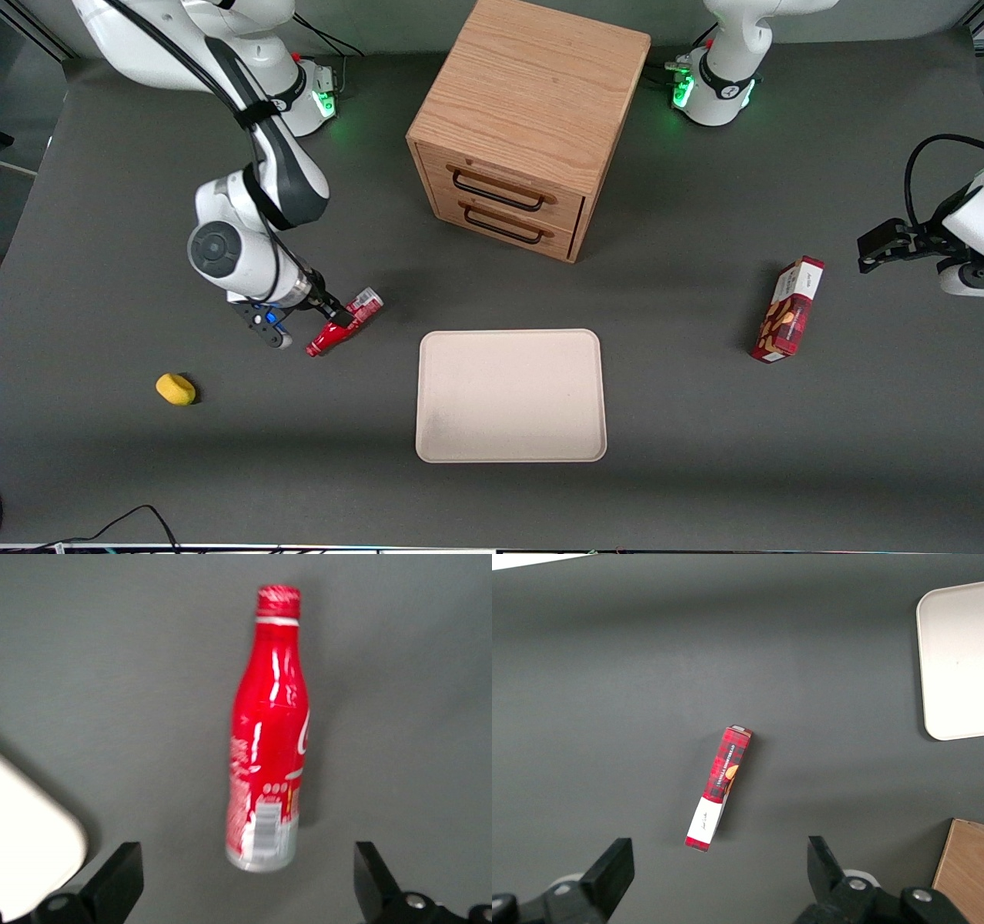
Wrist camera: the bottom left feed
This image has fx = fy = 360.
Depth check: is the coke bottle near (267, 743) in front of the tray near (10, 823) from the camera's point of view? yes
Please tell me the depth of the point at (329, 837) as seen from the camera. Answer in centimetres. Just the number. 28.6
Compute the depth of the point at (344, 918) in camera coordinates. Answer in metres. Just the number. 0.304
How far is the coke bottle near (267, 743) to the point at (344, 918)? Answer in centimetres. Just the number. 19.5
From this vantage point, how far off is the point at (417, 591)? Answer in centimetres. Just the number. 23.5
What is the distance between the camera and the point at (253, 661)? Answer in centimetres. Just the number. 20.2
